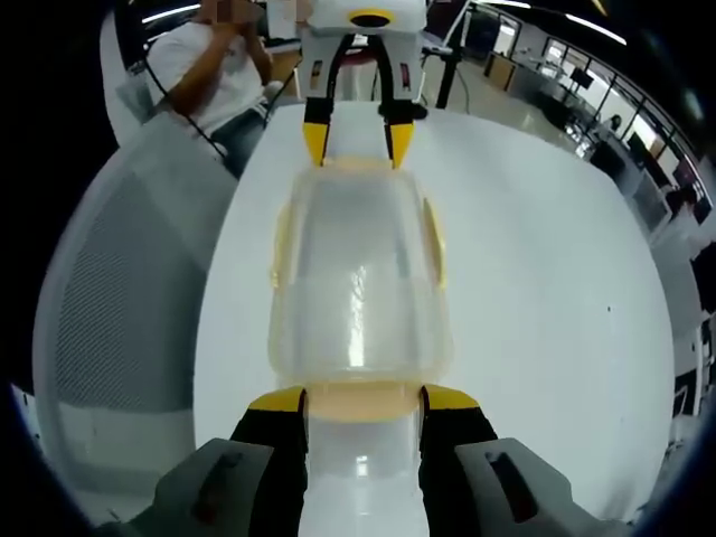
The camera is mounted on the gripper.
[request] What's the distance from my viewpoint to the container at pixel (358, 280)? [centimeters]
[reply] 19.3 centimeters.
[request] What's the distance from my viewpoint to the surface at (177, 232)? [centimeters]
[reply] 21.8 centimeters.
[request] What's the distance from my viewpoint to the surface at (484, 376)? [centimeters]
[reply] 19.9 centimeters.
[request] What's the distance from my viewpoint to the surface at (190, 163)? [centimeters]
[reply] 22.3 centimeters.
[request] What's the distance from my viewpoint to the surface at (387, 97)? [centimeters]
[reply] 15.7 centimeters.
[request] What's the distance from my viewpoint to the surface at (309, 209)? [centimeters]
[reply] 22.6 centimeters.
